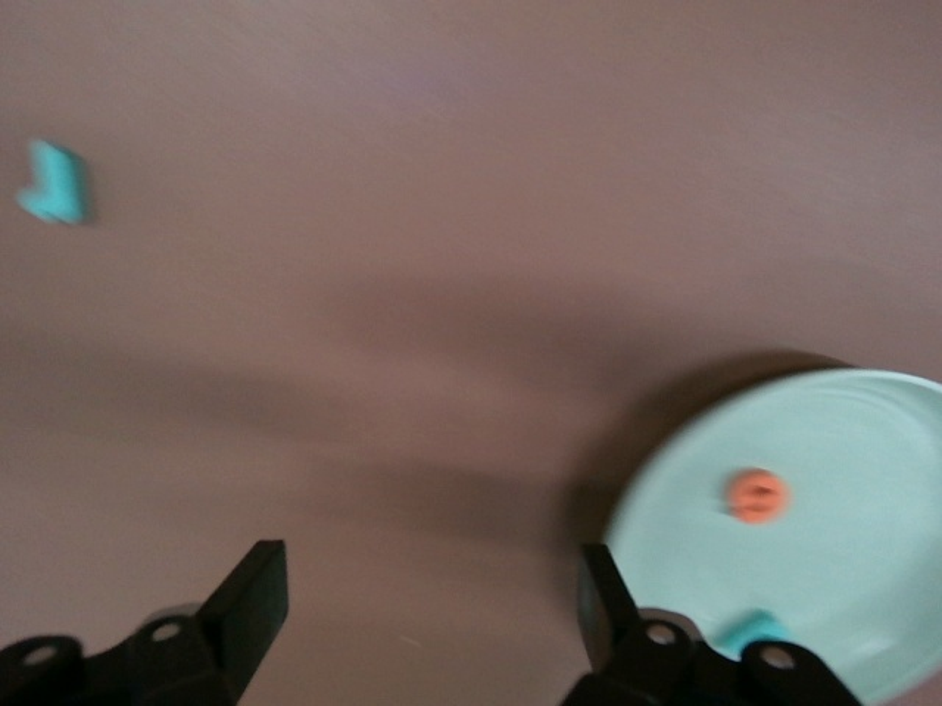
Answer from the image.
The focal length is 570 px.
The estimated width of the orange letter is 3.1 cm.
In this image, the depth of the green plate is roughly 26.3 cm.
